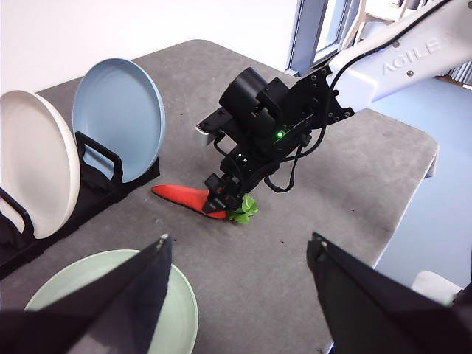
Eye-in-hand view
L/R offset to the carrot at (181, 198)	Left by 3.8 in
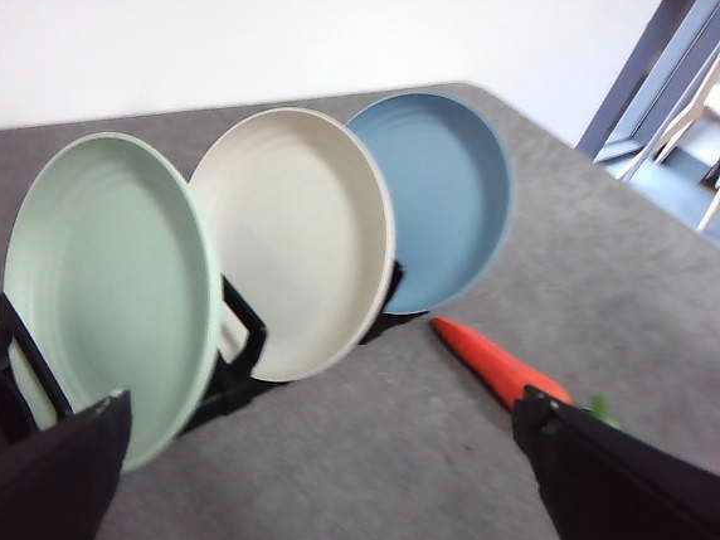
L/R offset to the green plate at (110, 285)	Left by 5.6 in
